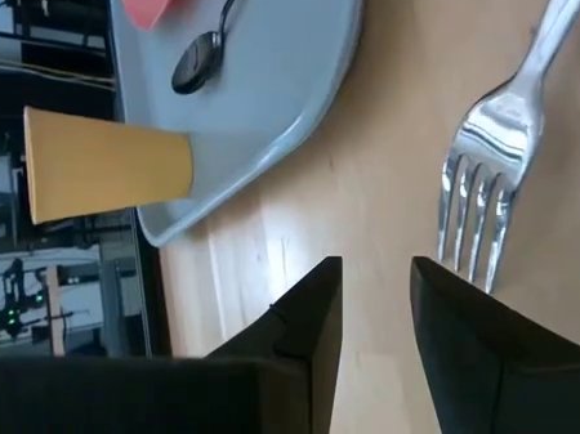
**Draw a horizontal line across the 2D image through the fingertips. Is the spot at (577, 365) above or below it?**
In the 2D image, the spot at (577, 365) is below the fingertips.

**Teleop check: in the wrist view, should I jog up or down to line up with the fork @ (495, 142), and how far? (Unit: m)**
About 0.033 m up.

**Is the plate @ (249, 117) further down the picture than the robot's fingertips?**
No.

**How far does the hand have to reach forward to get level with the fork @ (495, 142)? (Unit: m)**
0.018 m forward.

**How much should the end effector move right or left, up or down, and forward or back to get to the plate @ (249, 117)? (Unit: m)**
0.064 m to the left, 0.018 m up and 0.166 m forward.

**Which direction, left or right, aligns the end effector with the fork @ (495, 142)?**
I'd say right.

